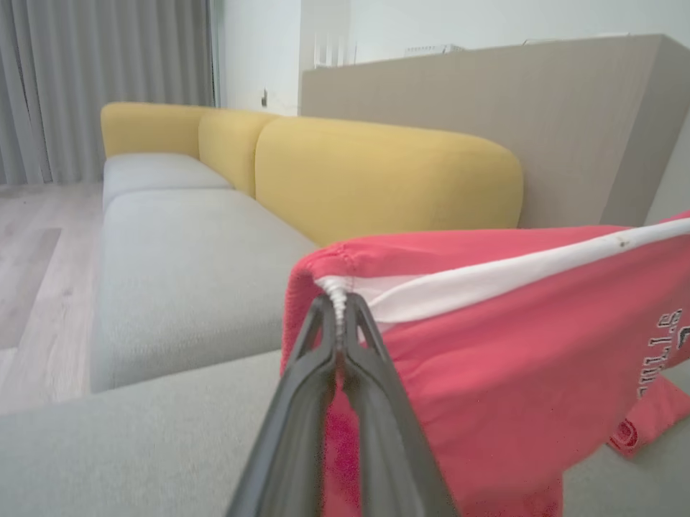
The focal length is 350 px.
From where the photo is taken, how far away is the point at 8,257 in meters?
1.534

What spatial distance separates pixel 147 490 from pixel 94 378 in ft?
1.207

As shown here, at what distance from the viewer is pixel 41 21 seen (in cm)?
258.9

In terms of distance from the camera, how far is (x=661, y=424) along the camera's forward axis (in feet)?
1.334

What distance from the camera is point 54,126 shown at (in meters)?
2.838

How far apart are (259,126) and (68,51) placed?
7.866 feet

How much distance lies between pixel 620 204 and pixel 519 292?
82.6 cm

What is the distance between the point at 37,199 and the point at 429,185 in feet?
9.588

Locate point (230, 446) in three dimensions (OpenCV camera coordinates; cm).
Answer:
(-11.7, 19.2, 34.5)

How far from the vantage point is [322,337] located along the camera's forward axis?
0.085m

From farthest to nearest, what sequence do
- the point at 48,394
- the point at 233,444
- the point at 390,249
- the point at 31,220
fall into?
1. the point at 31,220
2. the point at 48,394
3. the point at 233,444
4. the point at 390,249

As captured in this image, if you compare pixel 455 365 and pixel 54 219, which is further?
pixel 54 219

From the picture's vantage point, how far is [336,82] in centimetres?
155.3

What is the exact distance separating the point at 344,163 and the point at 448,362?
0.891m

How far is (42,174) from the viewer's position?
2.886 m

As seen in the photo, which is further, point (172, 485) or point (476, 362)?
point (172, 485)

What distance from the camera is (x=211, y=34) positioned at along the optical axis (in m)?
3.184

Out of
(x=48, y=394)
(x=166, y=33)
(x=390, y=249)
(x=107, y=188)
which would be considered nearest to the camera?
(x=390, y=249)

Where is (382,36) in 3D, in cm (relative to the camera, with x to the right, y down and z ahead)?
(17.4, -102.8, 164.9)

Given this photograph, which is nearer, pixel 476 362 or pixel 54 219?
pixel 476 362

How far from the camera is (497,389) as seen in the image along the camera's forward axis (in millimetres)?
130

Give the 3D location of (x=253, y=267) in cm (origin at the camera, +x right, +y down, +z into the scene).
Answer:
(-20.7, 2.0, 78.9)

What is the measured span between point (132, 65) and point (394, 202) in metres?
3.332
